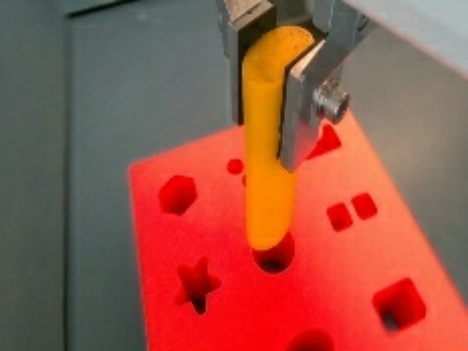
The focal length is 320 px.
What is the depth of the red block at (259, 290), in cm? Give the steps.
Real size: about 23.5 cm
Edges: (144, 304), (443, 269)
Size in the image = sqrt((443 - 144)^2 + (304 - 269)^2) = 301 px
Depth = focal length * real size / size in the image = 320 * 23.5 / 301 = 25.0 cm
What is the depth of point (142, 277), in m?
0.252
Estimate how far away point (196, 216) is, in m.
0.277
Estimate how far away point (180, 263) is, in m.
0.257
